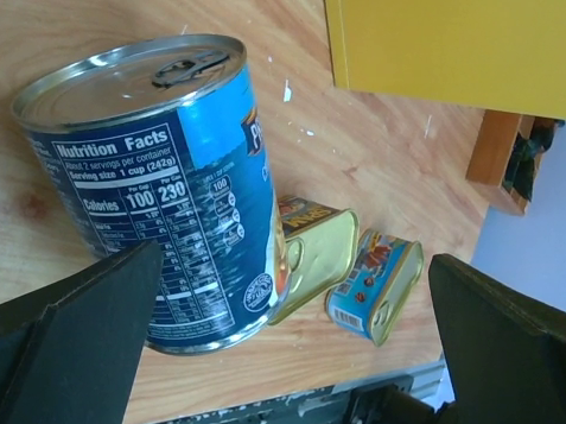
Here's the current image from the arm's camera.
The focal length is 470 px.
1. For a two-finger grasp, how wide is the toppled blue can, in cm? Round it. Leave out the unit.
7
2. how big is the toppled blue can lengthwise
Measure in cm. Round it. Leave out the unit.
13
3. How much distance separates the camera from the toppled blue can, in cm? Round it. Leave out the unit.
15
